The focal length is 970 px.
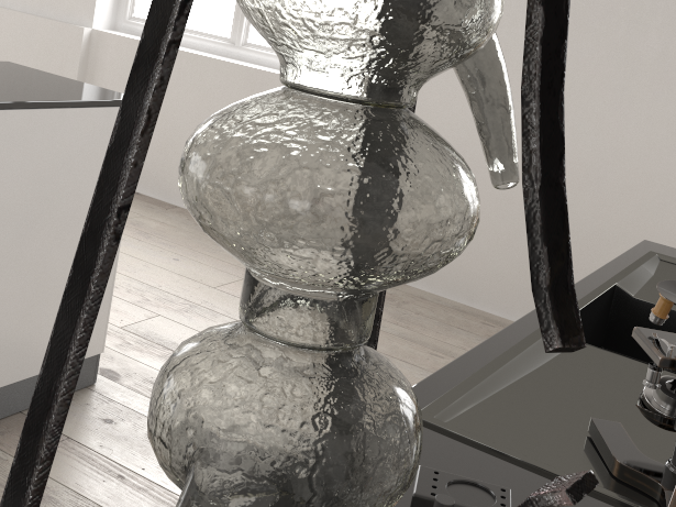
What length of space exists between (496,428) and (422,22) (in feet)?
2.71

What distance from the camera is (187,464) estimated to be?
1.07 feet

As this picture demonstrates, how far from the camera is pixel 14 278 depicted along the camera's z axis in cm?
258

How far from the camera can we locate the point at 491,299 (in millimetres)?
4465

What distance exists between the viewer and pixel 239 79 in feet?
16.3

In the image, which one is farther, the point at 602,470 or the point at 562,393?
the point at 562,393

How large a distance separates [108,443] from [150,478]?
20 cm

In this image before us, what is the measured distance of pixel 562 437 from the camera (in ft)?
3.53

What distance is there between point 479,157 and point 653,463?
3.45 m

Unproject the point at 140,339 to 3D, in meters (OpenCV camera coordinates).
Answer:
(-0.68, 0.29, 3.42)

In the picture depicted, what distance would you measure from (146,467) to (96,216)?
2.43 m

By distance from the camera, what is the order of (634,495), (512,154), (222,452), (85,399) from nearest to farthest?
(222,452)
(512,154)
(634,495)
(85,399)

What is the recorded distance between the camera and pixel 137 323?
3548 mm

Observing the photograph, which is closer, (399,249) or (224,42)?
(399,249)

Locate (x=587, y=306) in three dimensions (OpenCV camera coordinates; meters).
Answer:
(0.39, 0.08, 1.57)

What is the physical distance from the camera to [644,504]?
0.96 meters

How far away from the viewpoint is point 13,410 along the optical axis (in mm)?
2745

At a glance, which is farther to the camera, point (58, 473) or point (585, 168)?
point (585, 168)

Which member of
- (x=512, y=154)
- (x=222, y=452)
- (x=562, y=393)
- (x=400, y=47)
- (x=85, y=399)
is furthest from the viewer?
(x=85, y=399)

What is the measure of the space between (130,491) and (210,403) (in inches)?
90.1

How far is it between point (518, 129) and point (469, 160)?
0.27m

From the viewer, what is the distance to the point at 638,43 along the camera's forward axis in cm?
397

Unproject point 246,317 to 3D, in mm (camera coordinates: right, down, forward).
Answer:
(-32, 22, 344)
